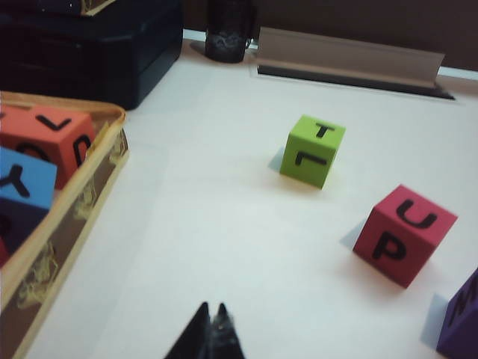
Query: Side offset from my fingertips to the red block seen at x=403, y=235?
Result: The arm's lateral step to align the jaws with the red block seen at x=403, y=235 is 127 millimetres right.
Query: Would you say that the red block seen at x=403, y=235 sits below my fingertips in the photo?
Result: No.
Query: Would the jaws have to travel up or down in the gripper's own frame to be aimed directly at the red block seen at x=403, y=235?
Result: In gripper coordinates, the vertical direction toward the red block seen at x=403, y=235 is down.
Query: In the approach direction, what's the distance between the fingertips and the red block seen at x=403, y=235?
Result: Ignoring sideways offset, the red block seen at x=403, y=235 is ahead of the fingertips along the approach axis by 141 millimetres.
